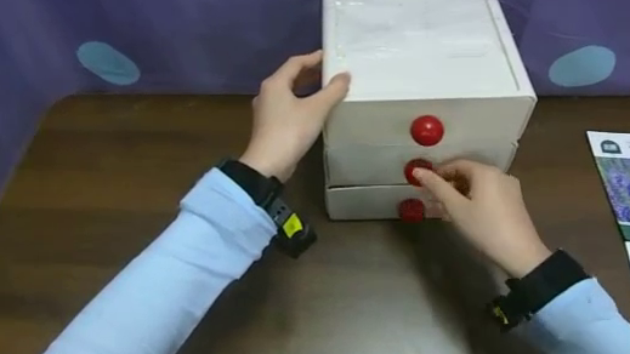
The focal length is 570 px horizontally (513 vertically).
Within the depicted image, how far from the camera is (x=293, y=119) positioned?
458 mm

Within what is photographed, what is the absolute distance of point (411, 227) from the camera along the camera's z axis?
0.64 m

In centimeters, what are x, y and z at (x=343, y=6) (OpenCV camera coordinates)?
(2.9, -19.5, 56.7)

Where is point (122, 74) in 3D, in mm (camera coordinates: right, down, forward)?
(-257, -154, 768)

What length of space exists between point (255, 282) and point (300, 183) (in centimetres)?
14.1

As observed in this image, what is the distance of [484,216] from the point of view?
471 millimetres

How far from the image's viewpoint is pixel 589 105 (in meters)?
0.76

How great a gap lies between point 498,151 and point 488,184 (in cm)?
7.5

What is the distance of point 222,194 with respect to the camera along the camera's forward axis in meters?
0.42

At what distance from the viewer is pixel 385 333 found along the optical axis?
0.58 metres

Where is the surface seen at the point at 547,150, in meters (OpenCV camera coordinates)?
(0.298, -0.038, 0.713)

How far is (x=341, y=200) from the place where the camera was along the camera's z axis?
619mm

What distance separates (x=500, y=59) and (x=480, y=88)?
0.05m

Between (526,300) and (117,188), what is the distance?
18.79 inches

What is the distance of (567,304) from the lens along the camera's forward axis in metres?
0.42

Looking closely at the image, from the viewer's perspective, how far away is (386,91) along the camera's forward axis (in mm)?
487

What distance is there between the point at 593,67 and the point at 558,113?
8.7cm

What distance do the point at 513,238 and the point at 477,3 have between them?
272mm
